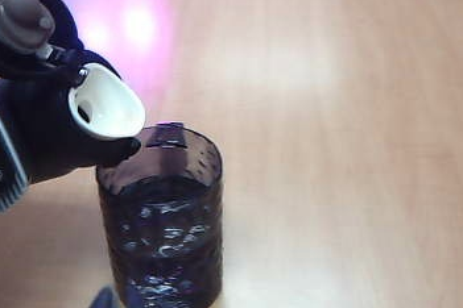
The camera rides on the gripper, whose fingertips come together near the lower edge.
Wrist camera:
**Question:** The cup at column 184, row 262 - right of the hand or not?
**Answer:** yes

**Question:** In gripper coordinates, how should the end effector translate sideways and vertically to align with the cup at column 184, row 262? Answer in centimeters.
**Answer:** right: 1.4, down: 20.5

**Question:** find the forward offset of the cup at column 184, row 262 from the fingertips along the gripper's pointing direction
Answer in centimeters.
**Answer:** 18.2

